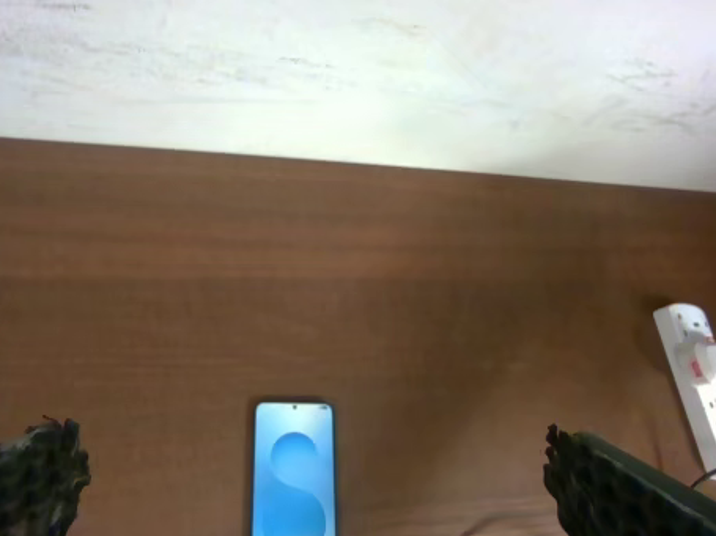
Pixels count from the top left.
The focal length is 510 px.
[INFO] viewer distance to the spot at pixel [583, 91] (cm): 55.7
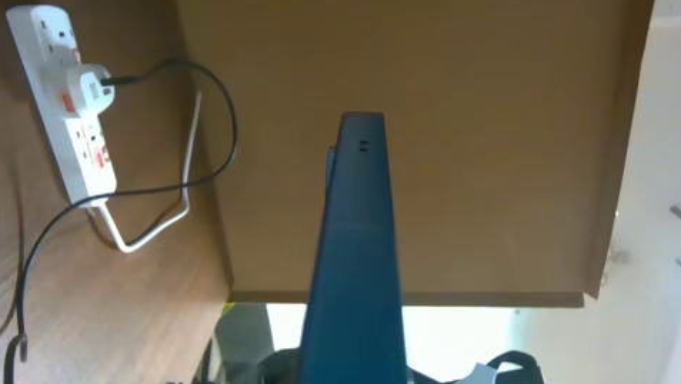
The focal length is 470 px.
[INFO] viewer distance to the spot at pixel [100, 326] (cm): 55.4
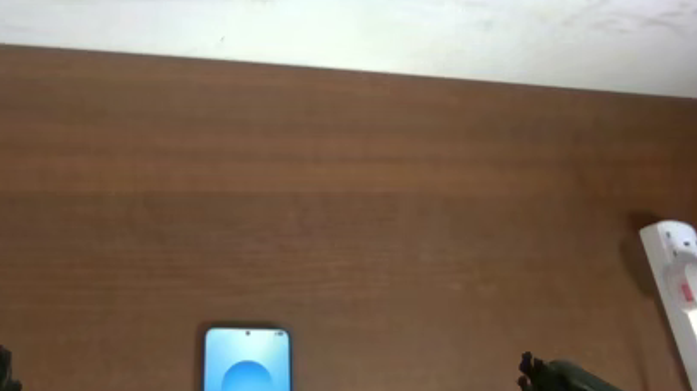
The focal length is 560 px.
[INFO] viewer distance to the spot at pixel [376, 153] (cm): 60.7
